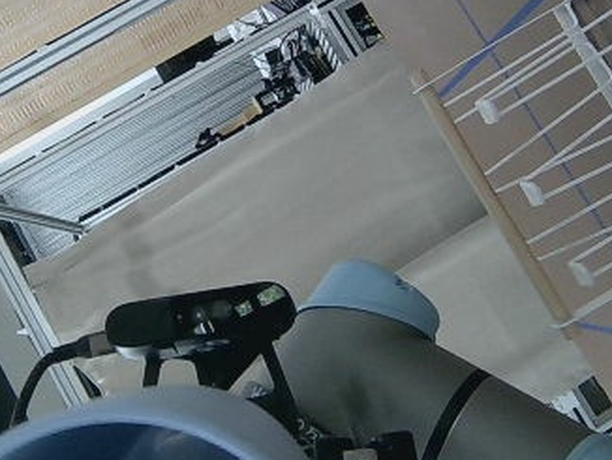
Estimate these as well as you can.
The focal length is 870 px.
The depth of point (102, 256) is 202.0 cm.
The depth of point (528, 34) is 90.0 cm.
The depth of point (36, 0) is 186.9 cm.
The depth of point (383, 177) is 202.8 cm.
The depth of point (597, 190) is 95.8 cm.
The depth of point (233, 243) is 201.8 cm.
